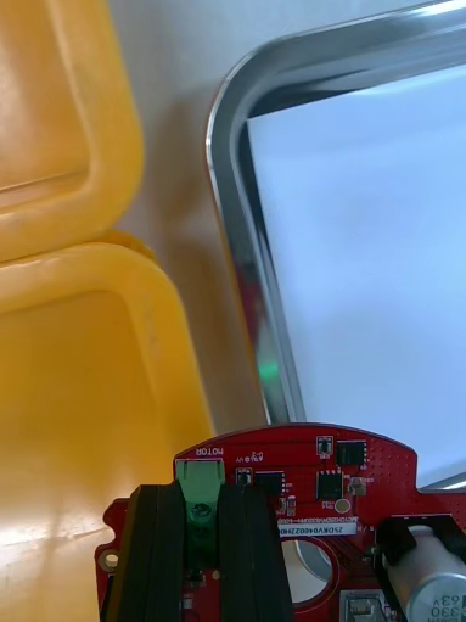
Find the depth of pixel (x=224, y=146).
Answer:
Along the camera's viewing axis, pixel (x=224, y=146) is 6.8 in out.
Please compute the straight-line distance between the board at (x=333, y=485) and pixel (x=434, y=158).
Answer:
The distance separating the board at (x=333, y=485) and pixel (x=434, y=158) is roughly 6.3 in.
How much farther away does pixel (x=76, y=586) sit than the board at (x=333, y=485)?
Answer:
Along the optical axis, pixel (x=76, y=586) is offset behind the board at (x=333, y=485) by 5.4 in.
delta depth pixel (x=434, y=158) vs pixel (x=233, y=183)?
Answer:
The additional distance from the camera to pixel (x=434, y=158), beyond pixel (x=233, y=183), is 1.5 in.
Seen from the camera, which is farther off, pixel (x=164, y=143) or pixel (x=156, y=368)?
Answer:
Of pixel (x=164, y=143) and pixel (x=156, y=368), the one sitting further away is pixel (x=164, y=143).
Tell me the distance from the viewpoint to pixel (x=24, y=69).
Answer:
The range from the camera to pixel (x=24, y=69) is 7.0 in.
